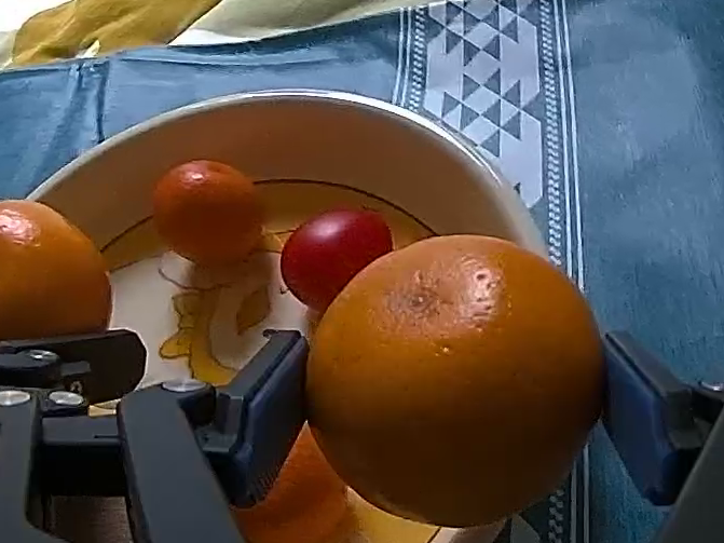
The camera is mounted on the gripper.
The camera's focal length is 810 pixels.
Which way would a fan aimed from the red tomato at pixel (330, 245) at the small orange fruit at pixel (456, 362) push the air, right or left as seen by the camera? right
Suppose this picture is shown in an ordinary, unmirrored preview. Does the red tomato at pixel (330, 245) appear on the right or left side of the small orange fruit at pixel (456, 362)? left
